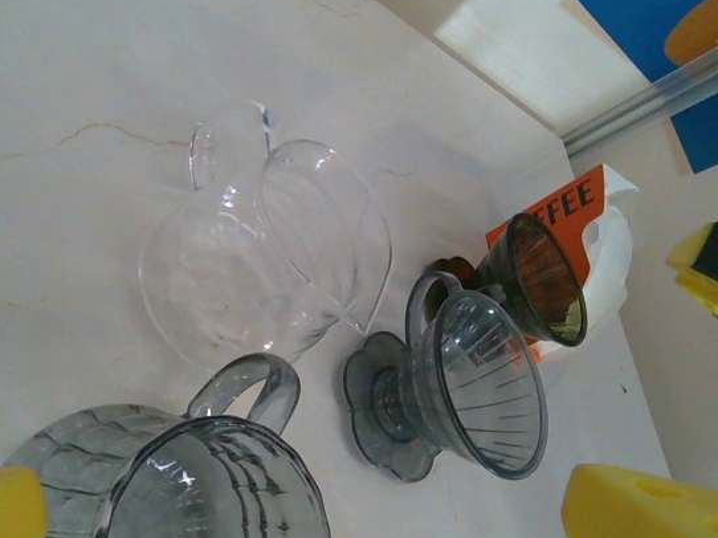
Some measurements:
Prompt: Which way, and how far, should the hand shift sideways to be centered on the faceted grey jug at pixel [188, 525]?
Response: left by 49 mm

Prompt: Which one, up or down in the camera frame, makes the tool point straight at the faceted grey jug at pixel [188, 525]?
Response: down

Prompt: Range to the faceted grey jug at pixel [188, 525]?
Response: roughly 228 mm

